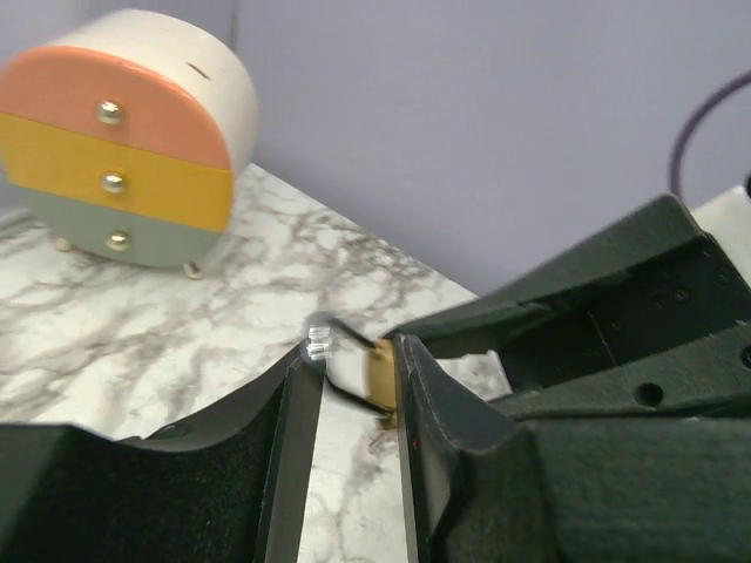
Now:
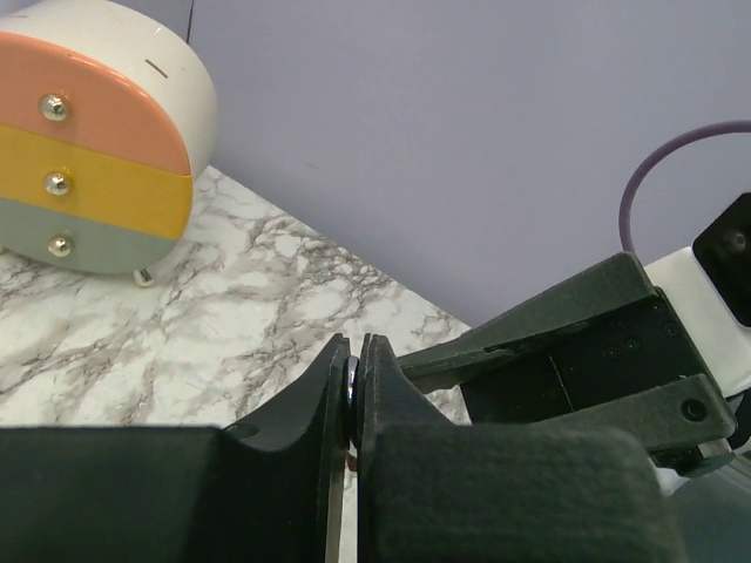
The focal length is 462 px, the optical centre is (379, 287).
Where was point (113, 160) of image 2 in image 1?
[161, 158]
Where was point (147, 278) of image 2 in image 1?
[196, 270]
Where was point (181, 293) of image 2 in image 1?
[227, 285]
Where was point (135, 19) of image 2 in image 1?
[181, 27]
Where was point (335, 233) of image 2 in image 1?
[374, 227]
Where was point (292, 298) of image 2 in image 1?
[333, 288]
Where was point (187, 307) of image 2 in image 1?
[232, 298]
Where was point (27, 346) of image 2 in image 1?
[90, 332]
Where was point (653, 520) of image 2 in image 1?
on the gripper
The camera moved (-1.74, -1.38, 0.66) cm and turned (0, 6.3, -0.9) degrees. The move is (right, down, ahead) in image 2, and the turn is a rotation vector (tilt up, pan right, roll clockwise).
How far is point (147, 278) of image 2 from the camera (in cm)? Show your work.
Match in image 1: (196, 270)
Lens distortion: small
Without the rotation = (196, 270) rotated by (0, -6.3, 0.9) degrees = (135, 266)
Parallax in x = 135 − 147 = -12 px
Pixels from centre = 135 − 379 = -244 px
Depth = (focal length × move right − pixels from centre × move ahead) / parallax = (462 × (-1.74) − (-244) × 0.66) / (-12) = (-803.88 − (-161.04)) / (-12) = -642.84 / (-12) = 53.6 cm
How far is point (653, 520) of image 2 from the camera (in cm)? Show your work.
Match in image 1: it moves with the camera, so can't triangulate
Estimated depth ≈ 3.1 cm
